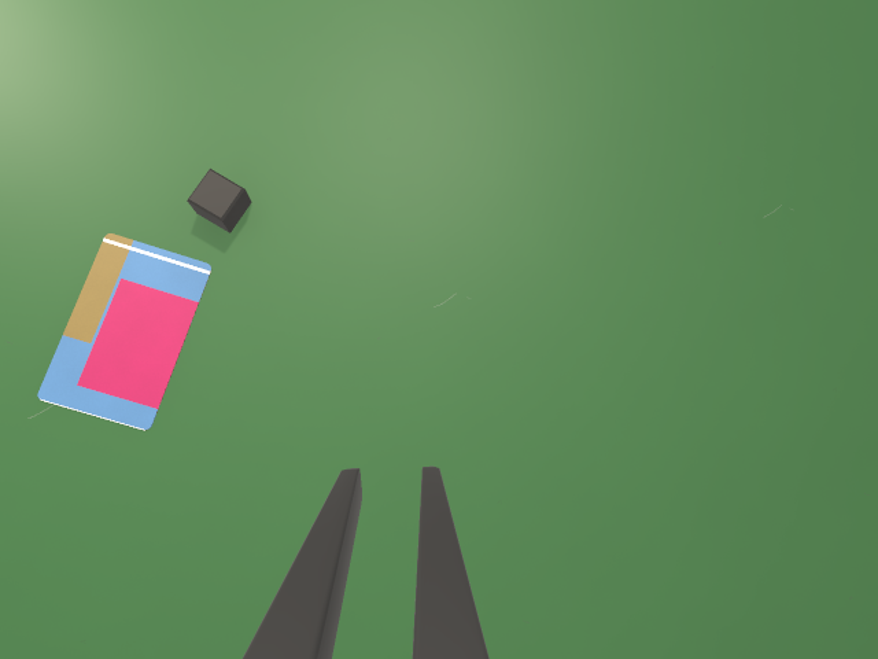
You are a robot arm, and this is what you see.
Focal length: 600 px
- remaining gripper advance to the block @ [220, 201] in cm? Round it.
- 21 cm
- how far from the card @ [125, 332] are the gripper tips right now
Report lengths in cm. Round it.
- 24 cm
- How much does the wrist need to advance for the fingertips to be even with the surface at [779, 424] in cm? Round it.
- 20 cm
